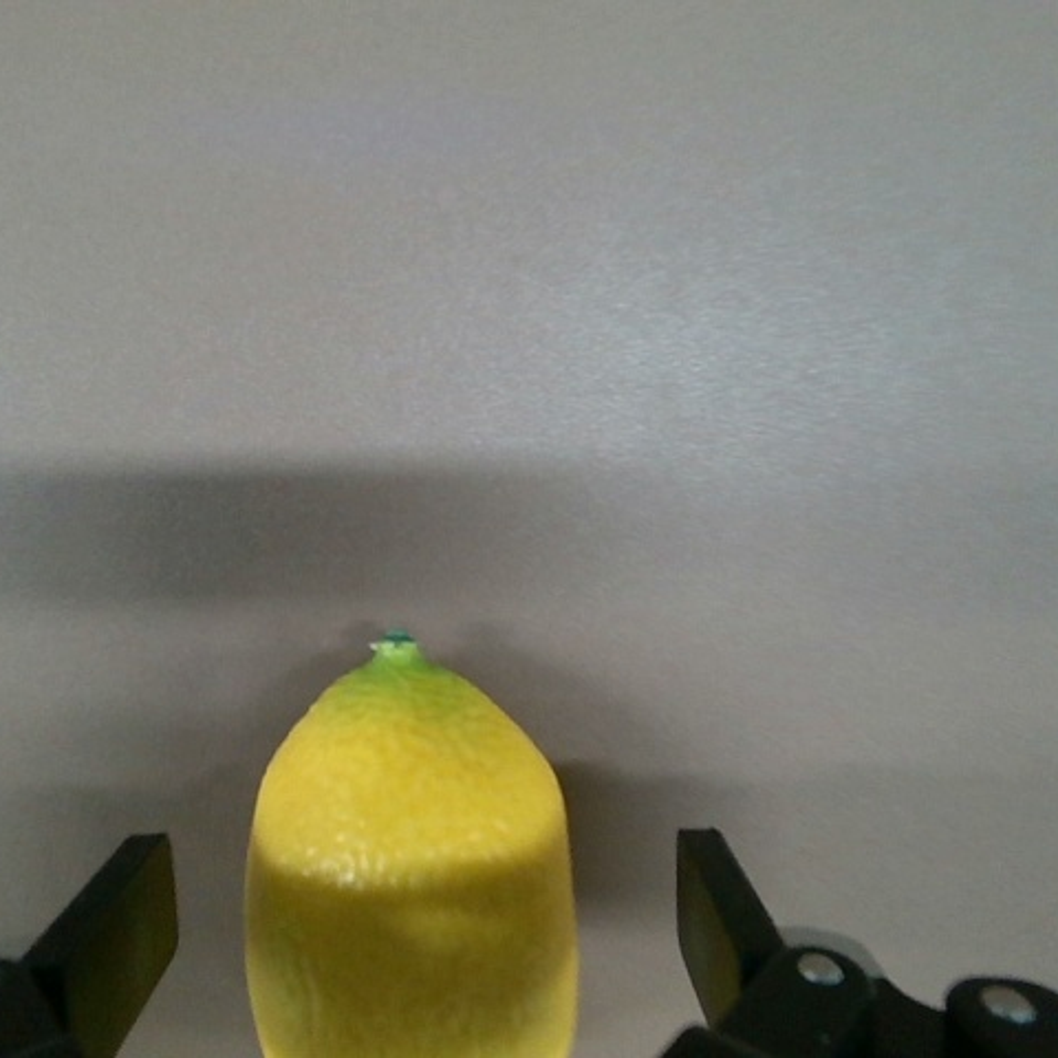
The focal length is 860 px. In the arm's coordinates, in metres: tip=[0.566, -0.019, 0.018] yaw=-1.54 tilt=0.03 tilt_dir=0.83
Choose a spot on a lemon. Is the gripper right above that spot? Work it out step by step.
Lemon: at (406, 887)
Where the gripper would land: (427, 843)
Error right in the image ≈ 0.000 m
Error up in the image ≈ 0.010 m (measured parallel to the ground, though from here the point appears below the landing spot)
Image right, in the arm's axes = (cos(yaw), sin(yaw)) = (cos(-1.54), sin(-1.54)) = (0.031, -1.000)
Image up, in the arm's axes = (-sin(yaw), cos(yaw)) = (1.000, 0.031)
Move = error right · image right + error up · image up = 0.000 · (0.031, -1.000) + 0.010 · (1.000, 0.031) = (0.010, 0.000) m
New position = tip + move = (0.566, -0.019) + (0.010, 0.000) = (0.576, -0.019) m
Distance to move = √(0.010² + 0.000²) = 0.010 m
Lined up (within 0.02 m)? 0.010 < 0.02, so yes
